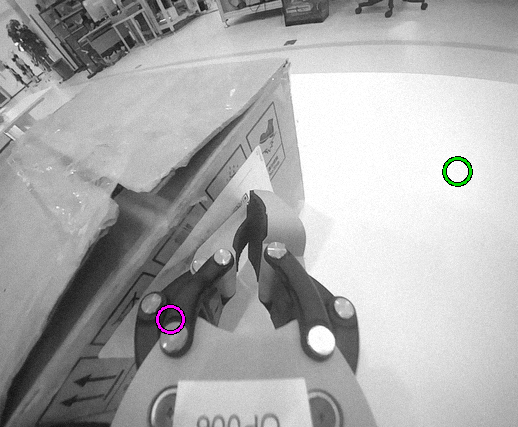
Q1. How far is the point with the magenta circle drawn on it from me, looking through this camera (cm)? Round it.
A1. 6 centimeters

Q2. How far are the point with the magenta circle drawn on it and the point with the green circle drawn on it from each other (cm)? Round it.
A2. 31 centimeters

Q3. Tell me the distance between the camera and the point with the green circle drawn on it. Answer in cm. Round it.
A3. 21 centimeters

